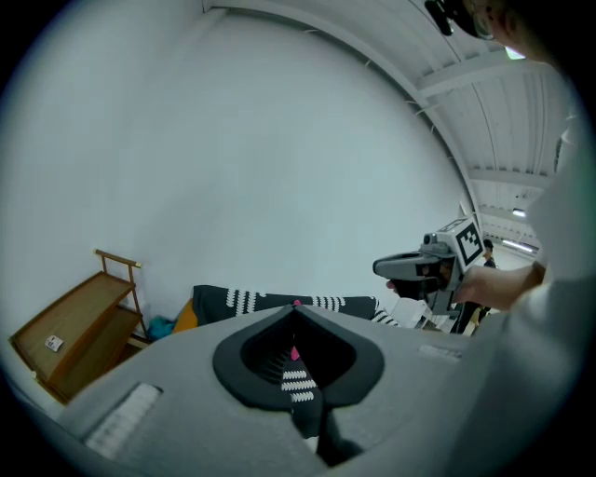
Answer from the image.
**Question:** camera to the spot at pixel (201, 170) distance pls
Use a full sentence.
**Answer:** Looking through the camera, the spot at pixel (201, 170) is about 593 mm away.

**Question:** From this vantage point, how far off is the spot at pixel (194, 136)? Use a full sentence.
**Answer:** The picture puts the spot at pixel (194, 136) at a depth of 530 mm.

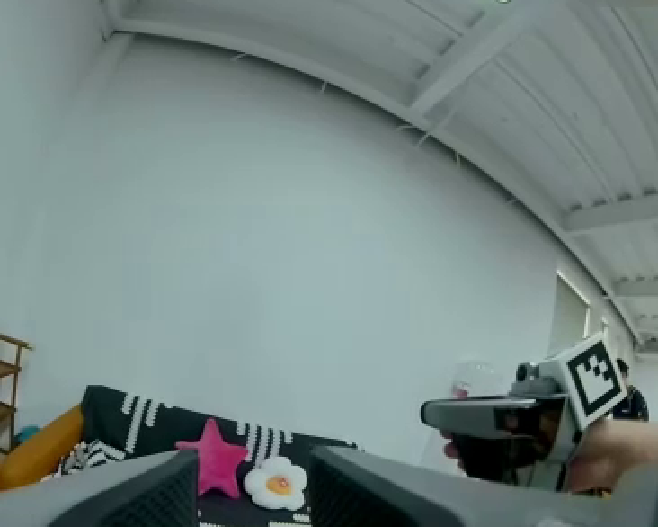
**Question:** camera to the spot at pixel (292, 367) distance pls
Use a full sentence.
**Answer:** Looking through the camera, the spot at pixel (292, 367) is about 1377 mm away.

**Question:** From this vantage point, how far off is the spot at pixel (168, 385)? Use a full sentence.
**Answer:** The picture puts the spot at pixel (168, 385) at a depth of 1091 mm.

